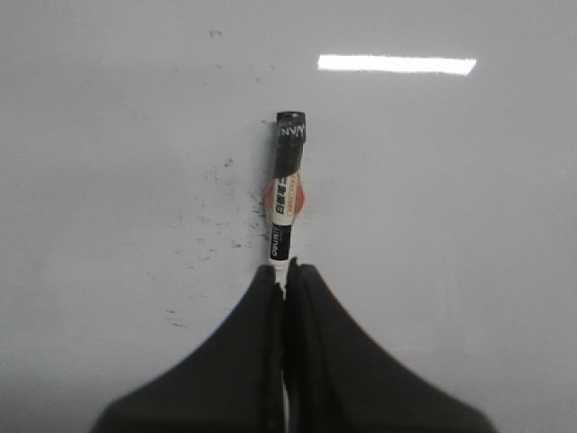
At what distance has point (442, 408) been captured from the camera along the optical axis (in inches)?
2.32

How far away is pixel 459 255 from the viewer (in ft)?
1.153

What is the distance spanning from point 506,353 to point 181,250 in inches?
11.14

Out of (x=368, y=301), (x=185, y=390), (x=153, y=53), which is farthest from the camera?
(x=368, y=301)

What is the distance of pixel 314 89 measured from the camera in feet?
1.036

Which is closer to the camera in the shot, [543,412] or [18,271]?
[18,271]

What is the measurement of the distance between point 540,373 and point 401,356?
120mm

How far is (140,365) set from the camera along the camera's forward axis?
377 mm

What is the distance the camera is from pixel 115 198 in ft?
1.106

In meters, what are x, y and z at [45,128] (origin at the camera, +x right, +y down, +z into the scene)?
(-0.176, -0.049, 0.322)

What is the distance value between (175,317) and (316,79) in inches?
8.67

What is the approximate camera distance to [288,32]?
30.5 cm

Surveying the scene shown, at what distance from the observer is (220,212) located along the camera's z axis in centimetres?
34.1

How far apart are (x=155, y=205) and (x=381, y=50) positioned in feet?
0.659

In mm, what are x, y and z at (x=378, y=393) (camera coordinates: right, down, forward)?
(12, 27, 62)

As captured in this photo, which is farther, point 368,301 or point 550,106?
point 368,301

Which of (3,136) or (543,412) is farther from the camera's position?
(543,412)

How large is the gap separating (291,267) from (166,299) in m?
0.270

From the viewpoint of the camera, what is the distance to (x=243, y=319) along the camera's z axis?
8.8 centimetres

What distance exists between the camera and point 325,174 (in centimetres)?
33.3

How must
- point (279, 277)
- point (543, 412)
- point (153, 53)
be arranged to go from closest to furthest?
point (153, 53) < point (279, 277) < point (543, 412)

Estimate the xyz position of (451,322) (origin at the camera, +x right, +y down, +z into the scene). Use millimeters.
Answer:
(134, 104, 368)
